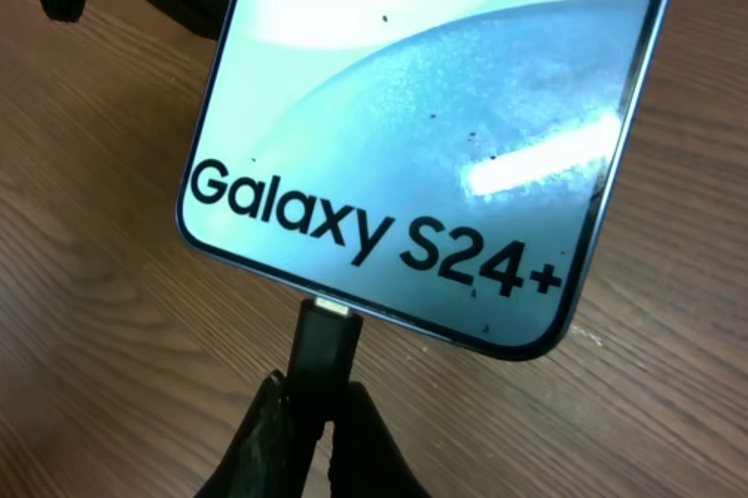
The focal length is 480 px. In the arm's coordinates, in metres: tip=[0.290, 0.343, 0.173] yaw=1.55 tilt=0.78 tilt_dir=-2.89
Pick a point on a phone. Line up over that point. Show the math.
Phone: at (424, 88)
Going straight down, the gripper lands at: (416, 395)
Gap right in the picture: about 0.023 m
Gap up in the picture: about 0.052 m
Picture right, in the arm's axes = (cos(yaw), sin(yaw)) = (cos(1.55), sin(1.55)) = (0.021, 1.000)
Picture up, in the arm's axes = (-sin(yaw), cos(yaw)) = (-1.000, 0.021)
Move = gap right * picture right + gap up * picture up = 0.023 * (0.021, 1.000) + 0.052 * (-1.000, 0.021) = (-0.052, 0.024) m
Goal = tip + move = (0.290, 0.343) + (-0.052, 0.024) = (0.238, 0.367) m
Distance to move = sqrt((-0.052)^2 + 0.024^2) = 0.057 m
Lined up already (within 0.02 m)? 0.057 >= 0.02, so no
